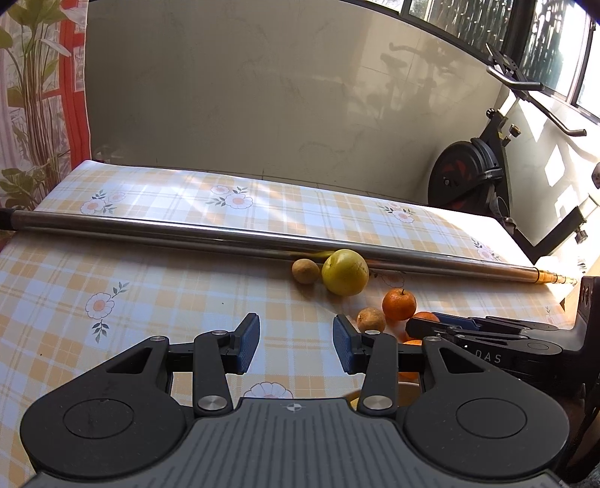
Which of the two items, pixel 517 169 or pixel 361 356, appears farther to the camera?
pixel 517 169

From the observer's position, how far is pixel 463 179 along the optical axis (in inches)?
42.06

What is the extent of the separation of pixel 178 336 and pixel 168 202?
0.674 feet

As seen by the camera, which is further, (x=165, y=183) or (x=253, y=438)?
(x=165, y=183)

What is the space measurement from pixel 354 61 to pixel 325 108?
285 mm

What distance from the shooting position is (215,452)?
0.044 m

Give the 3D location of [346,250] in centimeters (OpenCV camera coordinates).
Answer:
(4.9, -0.2, 27.4)

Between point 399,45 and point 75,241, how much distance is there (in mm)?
1448

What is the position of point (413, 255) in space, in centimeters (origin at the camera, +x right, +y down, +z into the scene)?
(14.1, 0.4, 32.0)

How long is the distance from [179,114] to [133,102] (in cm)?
28.0

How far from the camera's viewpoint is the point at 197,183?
15.59 inches

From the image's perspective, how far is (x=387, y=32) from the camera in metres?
0.961

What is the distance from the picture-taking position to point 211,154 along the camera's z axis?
4.403 ft

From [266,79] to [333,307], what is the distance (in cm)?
121.6

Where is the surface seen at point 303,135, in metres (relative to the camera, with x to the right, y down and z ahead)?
(0.031, -0.583, 1.315)

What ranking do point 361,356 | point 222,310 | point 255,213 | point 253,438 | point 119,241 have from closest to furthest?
1. point 253,438
2. point 361,356
3. point 222,310
4. point 119,241
5. point 255,213

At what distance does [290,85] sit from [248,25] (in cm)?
36.4

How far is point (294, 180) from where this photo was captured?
147.2 cm

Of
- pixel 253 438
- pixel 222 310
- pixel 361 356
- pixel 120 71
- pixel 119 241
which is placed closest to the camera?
pixel 253 438

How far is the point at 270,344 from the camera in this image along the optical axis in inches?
9.06

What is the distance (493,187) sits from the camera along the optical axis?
3.005ft

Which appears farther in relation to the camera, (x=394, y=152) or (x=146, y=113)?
(x=394, y=152)

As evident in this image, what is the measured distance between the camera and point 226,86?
1.124m
